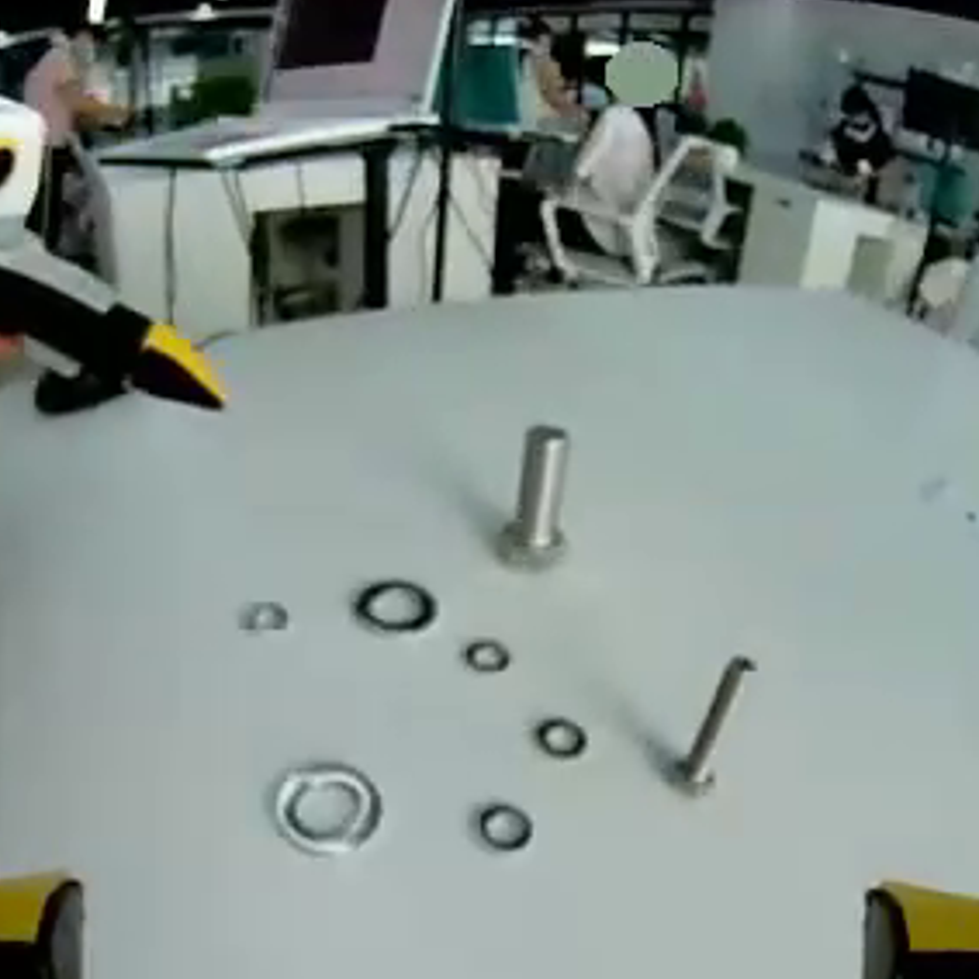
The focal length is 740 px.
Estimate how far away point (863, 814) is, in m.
0.195
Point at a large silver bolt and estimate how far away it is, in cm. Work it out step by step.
Position in the image: (531, 544)
Edge pixels: (531, 569), (536, 427)
Apparent size = √((536 - 531)² + (569 - 427)²) = 142 px
Actual size ≈ 5.1 cm
Distance from the camera = focal length · actual size / apparent size = 740 · 5.1 / 142 = 26.6 cm
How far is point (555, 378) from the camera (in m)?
0.351
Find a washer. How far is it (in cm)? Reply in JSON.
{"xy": [323, 804], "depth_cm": 19.8}
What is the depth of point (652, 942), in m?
0.171
